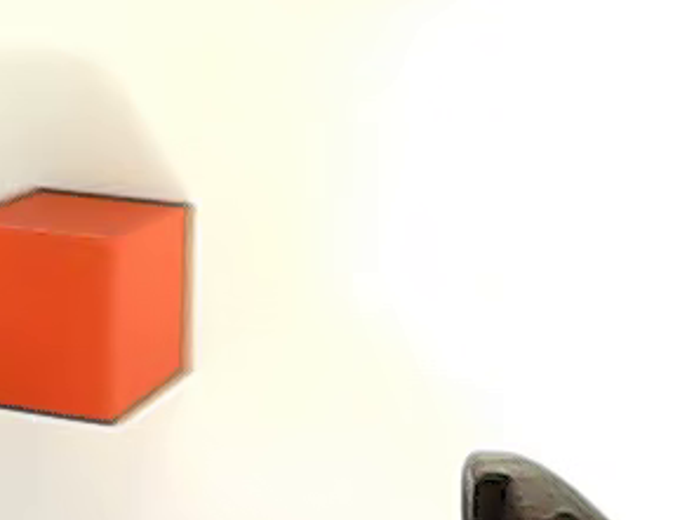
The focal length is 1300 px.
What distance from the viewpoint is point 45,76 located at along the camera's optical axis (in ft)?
0.51

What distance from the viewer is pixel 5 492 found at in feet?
0.55

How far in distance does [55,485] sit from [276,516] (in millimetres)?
31

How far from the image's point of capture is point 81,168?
15.6 centimetres

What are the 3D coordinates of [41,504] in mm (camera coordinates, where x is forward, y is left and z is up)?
(166, 40, -33)

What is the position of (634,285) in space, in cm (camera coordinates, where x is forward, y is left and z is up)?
(14.2, -3.2, -0.3)

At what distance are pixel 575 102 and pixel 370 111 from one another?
23 millimetres

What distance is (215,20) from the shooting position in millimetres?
149

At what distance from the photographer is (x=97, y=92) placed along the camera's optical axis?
15.4cm

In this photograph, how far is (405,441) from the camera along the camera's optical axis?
5.95 inches

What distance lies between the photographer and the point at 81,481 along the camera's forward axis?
164mm

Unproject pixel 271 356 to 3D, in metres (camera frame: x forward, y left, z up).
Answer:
(0.153, 0.009, -0.011)

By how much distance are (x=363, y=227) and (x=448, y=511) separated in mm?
35

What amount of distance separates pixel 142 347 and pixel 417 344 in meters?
0.03

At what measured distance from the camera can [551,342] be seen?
0.476ft

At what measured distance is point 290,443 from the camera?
15.5 cm

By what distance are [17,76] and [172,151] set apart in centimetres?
2.3
